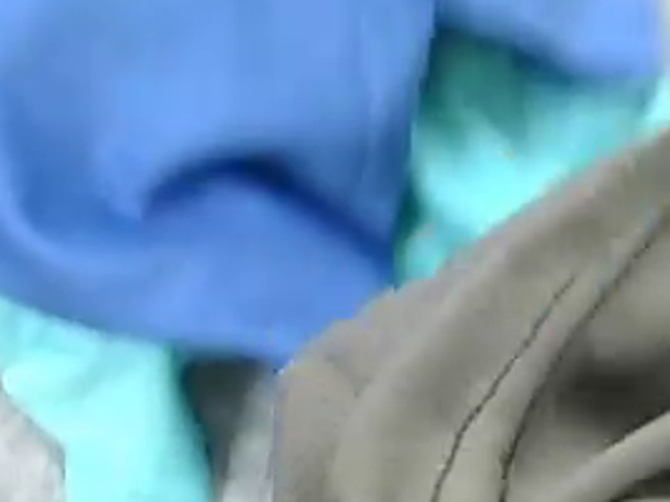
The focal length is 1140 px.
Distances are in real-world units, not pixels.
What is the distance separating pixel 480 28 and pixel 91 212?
0.105 meters

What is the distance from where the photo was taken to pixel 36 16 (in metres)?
0.261

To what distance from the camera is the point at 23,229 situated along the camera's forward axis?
0.850 ft

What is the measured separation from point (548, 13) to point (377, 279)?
0.080m

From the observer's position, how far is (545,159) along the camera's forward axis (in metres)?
0.307

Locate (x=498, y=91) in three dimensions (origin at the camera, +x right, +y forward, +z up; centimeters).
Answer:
(4.3, 30.3, 4.2)

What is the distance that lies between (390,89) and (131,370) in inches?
3.58

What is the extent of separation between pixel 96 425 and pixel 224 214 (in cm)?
6.5

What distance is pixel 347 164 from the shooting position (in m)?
0.278

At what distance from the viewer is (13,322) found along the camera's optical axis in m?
0.285

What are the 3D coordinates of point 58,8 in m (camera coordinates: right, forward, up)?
(-0.059, 0.261, 0.052)

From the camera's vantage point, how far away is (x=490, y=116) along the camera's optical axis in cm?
30.3

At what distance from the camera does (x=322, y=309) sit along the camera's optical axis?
26.6 cm

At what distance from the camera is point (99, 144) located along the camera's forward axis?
0.873 feet

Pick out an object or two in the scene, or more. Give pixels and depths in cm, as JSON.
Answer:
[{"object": "teal shirt", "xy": [86, 420], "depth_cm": 29.0}, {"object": "blue shirt", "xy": [176, 58], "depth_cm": 26.5}]
